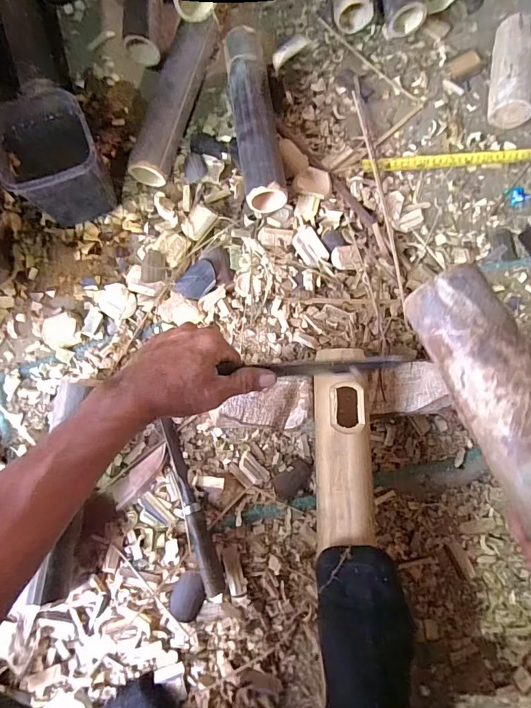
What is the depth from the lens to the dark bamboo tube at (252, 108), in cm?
58.2
